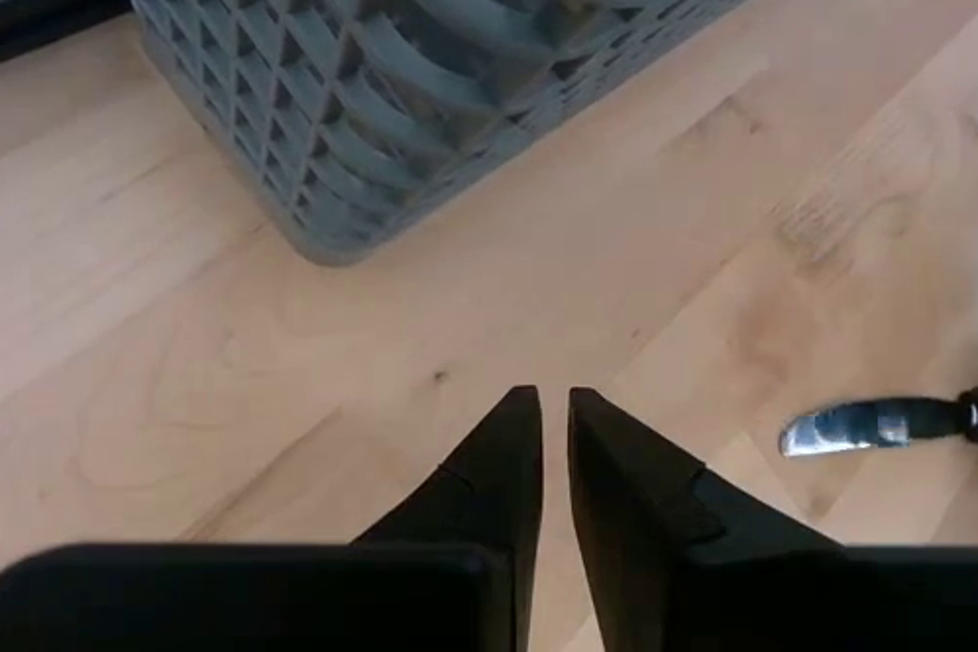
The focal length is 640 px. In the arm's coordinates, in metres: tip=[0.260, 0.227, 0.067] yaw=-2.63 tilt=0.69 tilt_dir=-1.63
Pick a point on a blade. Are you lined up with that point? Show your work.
Blade: pixel (878, 423)
Spot straight below the gripper: (439, 426)
Error right in the picture ~ 0.173 m
Error up in the picture ~ 0.002 m
Picture right, in the arm's axes = (cos(yaw), sin(yaw)) = (cos(-2.63), sin(-2.63)) = (-0.872, -0.490)
Picture up, in the arm's axes = (-sin(yaw), cos(yaw)) = (0.490, -0.872)
Move = error right * picture right + error up * picture up = 0.173 * (-0.872, -0.490) + 0.002 * (0.490, -0.872) = (-0.150, -0.087) m
Goal = tip + move = (0.260, 0.227) + (-0.150, -0.087) = (0.110, 0.140) m
Distance to move = sqrt((-0.150)**2 + (-0.087)**2) = 0.173 m
Lined up (within 0.02 m)? 0.173 >= 0.02, so no
